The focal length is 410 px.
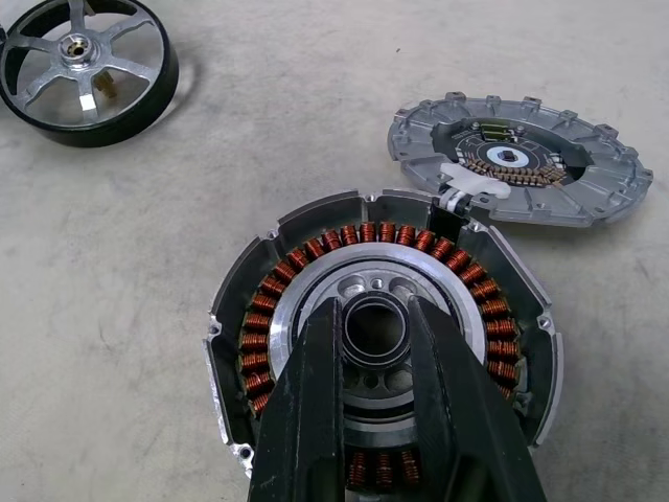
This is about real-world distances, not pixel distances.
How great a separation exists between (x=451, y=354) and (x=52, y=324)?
10.9 cm

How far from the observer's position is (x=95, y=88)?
0.518ft

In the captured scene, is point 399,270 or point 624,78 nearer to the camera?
point 399,270

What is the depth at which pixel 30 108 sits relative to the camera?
154 mm

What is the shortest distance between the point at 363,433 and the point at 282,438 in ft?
0.093

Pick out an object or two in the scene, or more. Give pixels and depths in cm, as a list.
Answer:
- motor housing [381, 356]: 9.5 cm
- lid [517, 157]: 13.2 cm

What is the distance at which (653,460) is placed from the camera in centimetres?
9.2

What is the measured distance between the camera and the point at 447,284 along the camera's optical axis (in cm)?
10.0

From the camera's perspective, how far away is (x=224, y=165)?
0.489 feet

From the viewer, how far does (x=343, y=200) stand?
0.116 metres

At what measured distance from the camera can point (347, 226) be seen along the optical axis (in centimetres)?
11.1

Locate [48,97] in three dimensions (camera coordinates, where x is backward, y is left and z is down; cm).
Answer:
(-16.4, 11.3, -6.1)

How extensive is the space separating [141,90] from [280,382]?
0.143 meters

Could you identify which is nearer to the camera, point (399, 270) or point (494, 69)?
point (399, 270)

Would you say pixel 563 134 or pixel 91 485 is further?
pixel 563 134

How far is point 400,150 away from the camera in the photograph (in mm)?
130

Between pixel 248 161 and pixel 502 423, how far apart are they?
0.392 feet

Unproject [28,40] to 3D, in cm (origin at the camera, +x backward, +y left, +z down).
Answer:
(-15.7, 11.6, -8.0)
